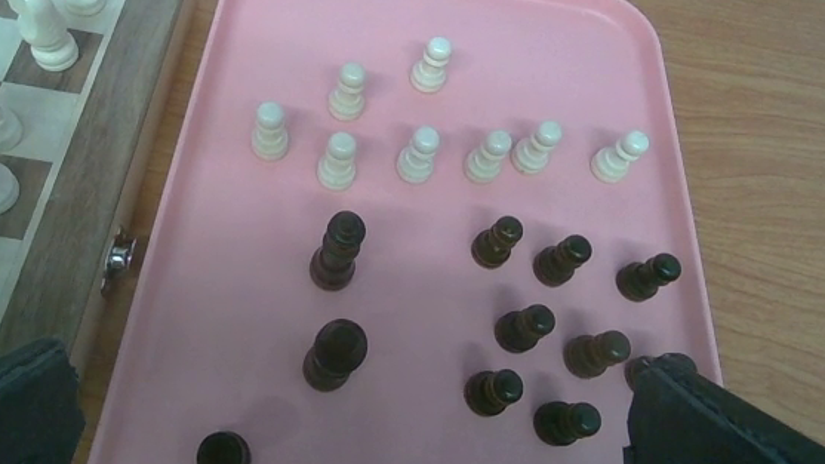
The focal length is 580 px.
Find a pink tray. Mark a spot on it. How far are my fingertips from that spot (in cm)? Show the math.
Where the fingertips would meet: pixel (358, 385), depth ~ 9.5 cm
Pink tray: pixel (382, 455), depth ~ 20.1 cm
Ahead = object depth - fingertip depth = 20.1 - 9.5 = 10.6 cm
Right of the fingertips ~ 1.0 cm
Down from the fingertips ~ 6.2 cm
Total distance = sqrt(ahead**2 + right**2 + down**2) = sqrt(10.6**2 + 1.0**2 + 6.2**2) = 12.3 cm
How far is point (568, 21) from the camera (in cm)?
30.8
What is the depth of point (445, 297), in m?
0.230
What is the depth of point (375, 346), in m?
0.218
